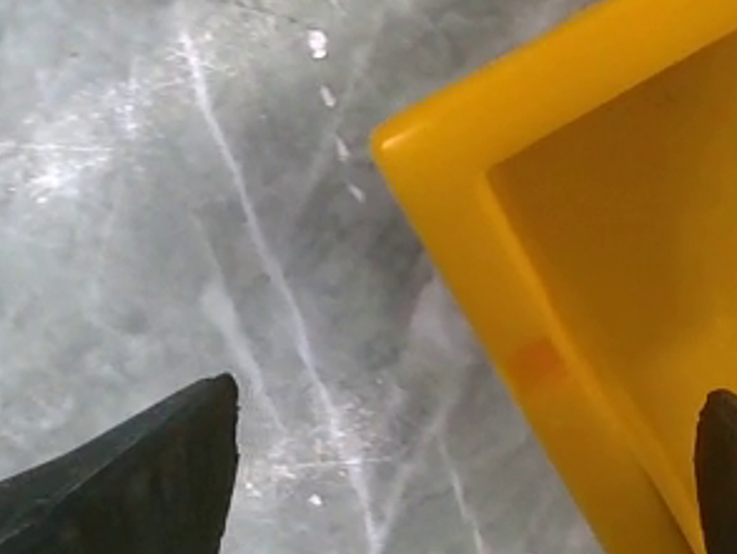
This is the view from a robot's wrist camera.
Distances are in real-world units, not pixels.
Straight-line distance, point (607, 470) to point (304, 490): 9 centimeters.
Seen from the camera, point (379, 26) lies at a depth of 19 centimeters.
Point (394, 434) and point (379, 26) are 8 centimeters apart.
